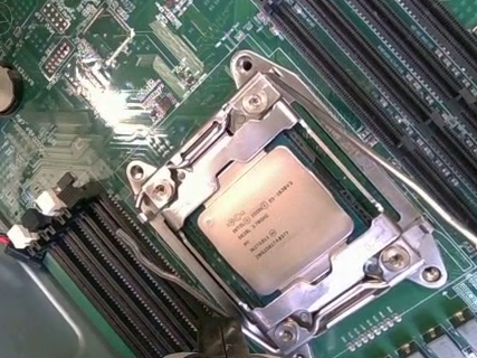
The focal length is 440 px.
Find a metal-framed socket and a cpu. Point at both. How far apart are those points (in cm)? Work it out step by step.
Metal-framed socket: pixel (163, 181), depth ≈ 16.3 cm
Cpu: pixel (276, 234), depth ≈ 15.2 cm
Gap across the image ≈ 4.4 cm
Depth gap = 16.3 - 15.2 = 1.1 cm
Distance = √(gap across the image² + depth gap²) = √(4.4² + 1.1²) = 4.5 cm
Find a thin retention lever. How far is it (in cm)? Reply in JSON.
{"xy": [454, 223], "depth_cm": 13.8}
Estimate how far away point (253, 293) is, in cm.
16.1
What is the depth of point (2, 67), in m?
0.18
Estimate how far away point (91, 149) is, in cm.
17.6
